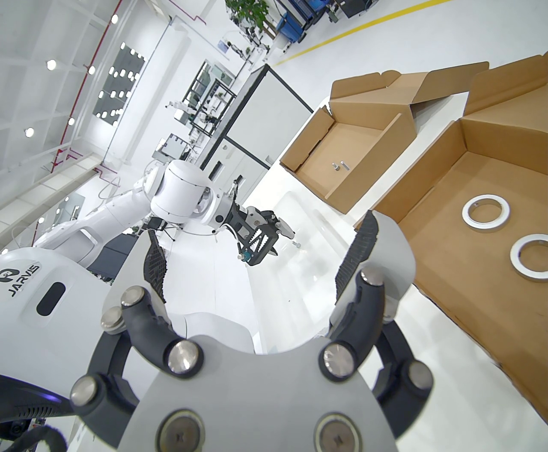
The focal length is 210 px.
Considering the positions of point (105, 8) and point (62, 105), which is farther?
point (62, 105)

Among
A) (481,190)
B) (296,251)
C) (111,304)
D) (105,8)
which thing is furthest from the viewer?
(105,8)

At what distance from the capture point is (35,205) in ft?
12.85

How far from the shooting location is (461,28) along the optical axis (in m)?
1.19

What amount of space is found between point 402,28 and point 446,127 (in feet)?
8.04

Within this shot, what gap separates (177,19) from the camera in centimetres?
420.6

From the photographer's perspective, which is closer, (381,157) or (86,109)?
(381,157)

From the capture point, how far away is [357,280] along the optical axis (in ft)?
0.24

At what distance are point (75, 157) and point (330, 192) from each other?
713.3 cm

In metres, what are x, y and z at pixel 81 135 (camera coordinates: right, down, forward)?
(-4.580, -2.131, 5.005)

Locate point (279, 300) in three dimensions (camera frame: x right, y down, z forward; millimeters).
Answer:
(35, 187, 471)

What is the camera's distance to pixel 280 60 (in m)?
4.60

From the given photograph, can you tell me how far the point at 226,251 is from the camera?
2.50m

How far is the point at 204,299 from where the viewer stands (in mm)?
2357

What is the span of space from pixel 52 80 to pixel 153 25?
7.783 feet

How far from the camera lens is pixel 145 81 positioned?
4.61 meters

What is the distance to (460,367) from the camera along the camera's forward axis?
0.20 metres

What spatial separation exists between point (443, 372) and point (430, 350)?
1.00 inches

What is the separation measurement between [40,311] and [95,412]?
0.43 meters

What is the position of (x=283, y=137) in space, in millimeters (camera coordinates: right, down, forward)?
(106, -445, 1104)

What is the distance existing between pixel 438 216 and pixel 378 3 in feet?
11.89

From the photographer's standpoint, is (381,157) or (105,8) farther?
(105,8)

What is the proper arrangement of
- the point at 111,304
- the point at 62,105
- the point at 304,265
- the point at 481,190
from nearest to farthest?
1. the point at 111,304
2. the point at 481,190
3. the point at 304,265
4. the point at 62,105
